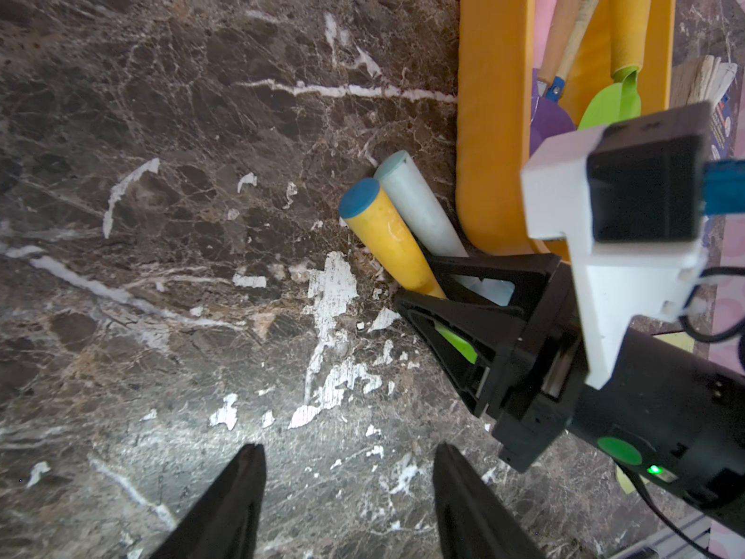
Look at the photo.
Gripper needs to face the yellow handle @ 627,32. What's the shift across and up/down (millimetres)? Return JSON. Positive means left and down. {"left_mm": -193, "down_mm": -133}
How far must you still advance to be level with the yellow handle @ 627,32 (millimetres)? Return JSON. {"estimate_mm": 205}
